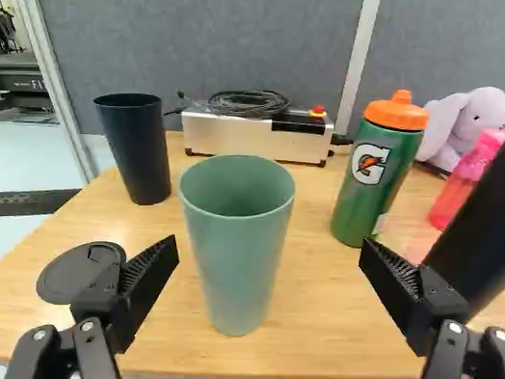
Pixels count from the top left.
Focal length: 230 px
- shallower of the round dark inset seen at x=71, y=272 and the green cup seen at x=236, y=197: the green cup
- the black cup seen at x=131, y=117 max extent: 178mm
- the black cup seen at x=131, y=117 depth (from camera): 310mm
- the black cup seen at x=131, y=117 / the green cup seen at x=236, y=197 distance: 204mm
